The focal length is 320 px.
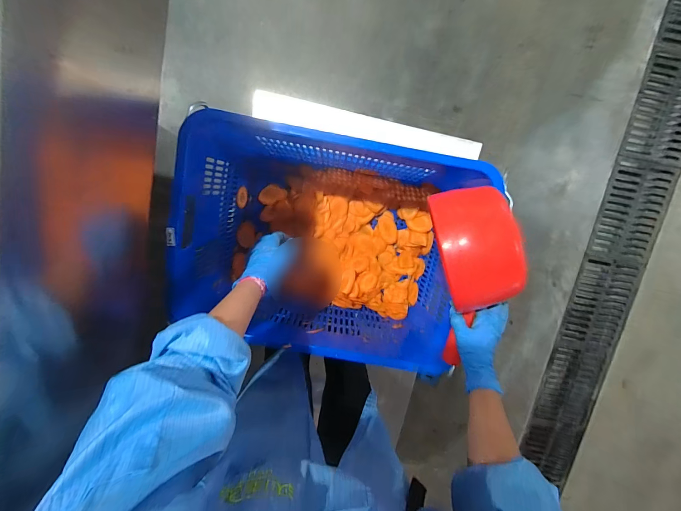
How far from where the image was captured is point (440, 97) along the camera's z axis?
180.5 cm

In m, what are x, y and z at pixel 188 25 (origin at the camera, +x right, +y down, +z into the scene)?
(-0.845, -1.276, 1.790)

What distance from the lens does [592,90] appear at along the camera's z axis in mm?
1887

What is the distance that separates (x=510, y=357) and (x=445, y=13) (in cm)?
213.3

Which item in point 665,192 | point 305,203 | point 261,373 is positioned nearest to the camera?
point 261,373

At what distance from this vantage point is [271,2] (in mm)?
1773

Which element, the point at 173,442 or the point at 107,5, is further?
the point at 107,5

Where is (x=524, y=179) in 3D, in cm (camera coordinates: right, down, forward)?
(108.6, -45.1, 190.3)

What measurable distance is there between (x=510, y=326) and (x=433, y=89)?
156.3 cm

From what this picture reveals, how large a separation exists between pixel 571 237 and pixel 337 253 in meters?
1.748

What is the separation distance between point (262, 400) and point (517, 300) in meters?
1.969

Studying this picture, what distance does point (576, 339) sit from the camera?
212.5 cm

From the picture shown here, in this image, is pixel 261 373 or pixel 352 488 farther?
pixel 261 373

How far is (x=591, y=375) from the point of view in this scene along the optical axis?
2.159m

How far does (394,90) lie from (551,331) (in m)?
1.768

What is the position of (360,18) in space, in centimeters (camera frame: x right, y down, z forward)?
(11.6, -135.7, 184.6)

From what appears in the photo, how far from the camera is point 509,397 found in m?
2.170

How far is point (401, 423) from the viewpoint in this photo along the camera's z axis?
4.224 ft

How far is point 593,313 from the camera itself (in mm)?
2059

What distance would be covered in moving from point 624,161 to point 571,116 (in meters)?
0.453

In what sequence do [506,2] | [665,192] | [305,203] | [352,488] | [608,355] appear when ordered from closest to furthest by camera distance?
[352,488] < [305,203] < [506,2] < [665,192] < [608,355]

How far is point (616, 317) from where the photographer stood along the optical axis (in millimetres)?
2068
